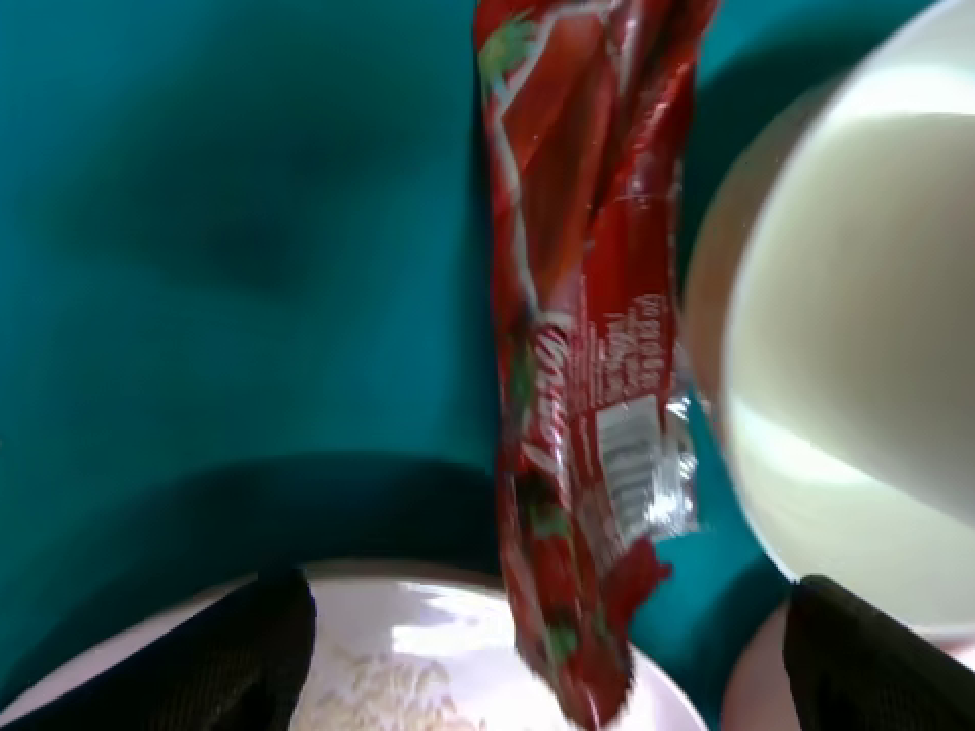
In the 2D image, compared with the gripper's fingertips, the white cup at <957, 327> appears higher.
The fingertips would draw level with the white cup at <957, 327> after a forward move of 0.3 in.
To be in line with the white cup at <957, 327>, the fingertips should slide 2.1 in to the right.
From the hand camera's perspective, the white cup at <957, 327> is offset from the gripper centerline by 1.5 in up.
